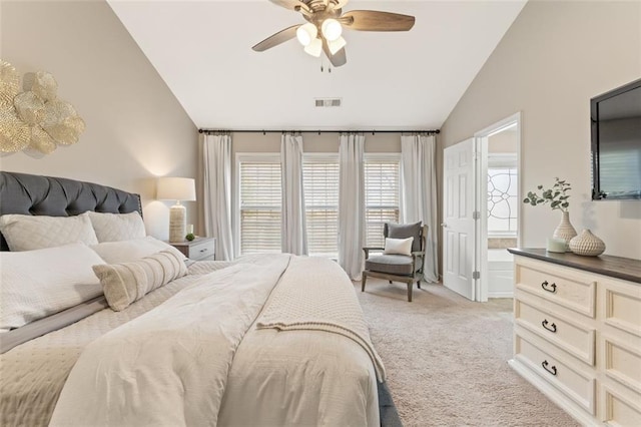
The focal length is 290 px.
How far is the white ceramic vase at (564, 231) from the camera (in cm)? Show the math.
Edge pixels: (569, 212), (557, 243)
Real size ≈ 23.7 cm
Size in the image = √((569 − 557)² + (243 − 212)²) = 33 px
Depth = focal length × real size / size in the image = 290 × 23.7 / 33 = 208.3 cm
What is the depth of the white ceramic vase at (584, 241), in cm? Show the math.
Edge pixels: (568, 244), (605, 244)
Real size ≈ 23.7 cm
Size in the image = 605 − 568 = 37 px
Depth = focal length × real size / size in the image = 290 × 23.7 / 37 = 185.8 cm
